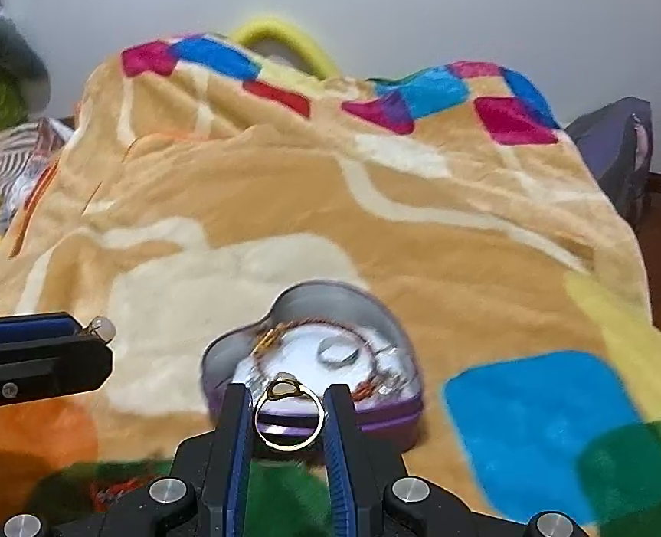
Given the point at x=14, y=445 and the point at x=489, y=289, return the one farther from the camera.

the point at x=489, y=289

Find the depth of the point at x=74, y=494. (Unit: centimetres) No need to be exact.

18 cm

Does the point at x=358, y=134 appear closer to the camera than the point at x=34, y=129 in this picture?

yes

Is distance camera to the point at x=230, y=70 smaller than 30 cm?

no

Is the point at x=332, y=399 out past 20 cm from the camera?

no

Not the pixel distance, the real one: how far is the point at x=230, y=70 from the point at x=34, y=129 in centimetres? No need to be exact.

65 cm

